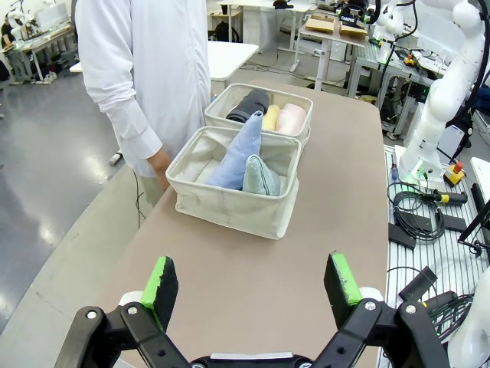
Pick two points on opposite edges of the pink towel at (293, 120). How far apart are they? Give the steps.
Real size: about 8.2 cm
Opposite edges: (278, 115), (303, 124)
Size in pixels = sqrt((303 - 278)^2 + (124 - 115)^2) = 27 px
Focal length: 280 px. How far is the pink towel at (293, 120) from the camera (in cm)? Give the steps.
Distance = focal length * real size / size in pixels = 280 * 8.2 / 27 = 85.0 cm
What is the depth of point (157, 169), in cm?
80.6
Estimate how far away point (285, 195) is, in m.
0.543
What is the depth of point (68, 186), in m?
1.953
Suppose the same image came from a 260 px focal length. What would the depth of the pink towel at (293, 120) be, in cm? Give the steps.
Distance = focal length * real size / size in pixels = 260 * 8.2 / 27 = 79.0 cm
